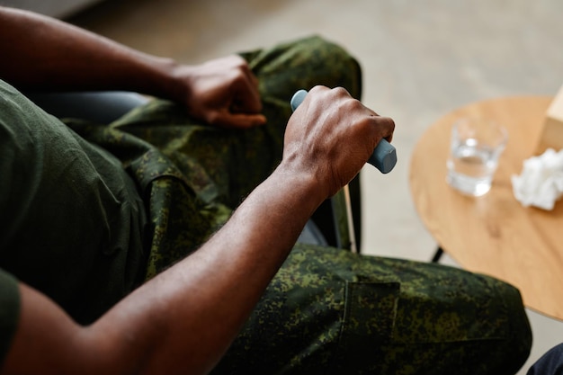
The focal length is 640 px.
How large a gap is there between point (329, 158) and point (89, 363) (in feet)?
1.05

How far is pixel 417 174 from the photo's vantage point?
110 cm

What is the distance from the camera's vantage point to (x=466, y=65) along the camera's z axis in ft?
6.47

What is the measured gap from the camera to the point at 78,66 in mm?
949

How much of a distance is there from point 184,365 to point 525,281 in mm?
584

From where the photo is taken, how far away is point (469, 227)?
1.02 meters

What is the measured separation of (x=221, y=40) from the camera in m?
2.05

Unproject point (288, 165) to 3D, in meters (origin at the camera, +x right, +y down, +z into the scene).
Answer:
(0.01, -0.02, 0.68)

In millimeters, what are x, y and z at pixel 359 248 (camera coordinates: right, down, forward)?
(139, 110, 1146)

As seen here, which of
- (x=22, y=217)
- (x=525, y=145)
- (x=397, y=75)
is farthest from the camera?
(x=397, y=75)

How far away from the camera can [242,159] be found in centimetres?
100

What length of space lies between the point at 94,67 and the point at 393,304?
561mm

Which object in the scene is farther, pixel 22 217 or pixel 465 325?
pixel 465 325

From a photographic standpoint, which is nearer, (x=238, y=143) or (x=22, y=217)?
(x=22, y=217)

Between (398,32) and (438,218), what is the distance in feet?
3.93

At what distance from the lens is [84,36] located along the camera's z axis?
38.0 inches

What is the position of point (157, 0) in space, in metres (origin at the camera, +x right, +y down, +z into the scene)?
(-0.42, -0.64, 2.20)

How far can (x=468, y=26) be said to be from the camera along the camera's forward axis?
2.12 meters

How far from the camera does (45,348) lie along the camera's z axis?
0.48m

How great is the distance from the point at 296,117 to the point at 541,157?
537mm

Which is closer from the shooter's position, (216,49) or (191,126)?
(191,126)

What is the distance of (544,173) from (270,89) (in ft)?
1.52

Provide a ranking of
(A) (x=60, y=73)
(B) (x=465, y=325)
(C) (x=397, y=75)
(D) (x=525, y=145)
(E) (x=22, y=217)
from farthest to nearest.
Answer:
1. (C) (x=397, y=75)
2. (D) (x=525, y=145)
3. (A) (x=60, y=73)
4. (B) (x=465, y=325)
5. (E) (x=22, y=217)
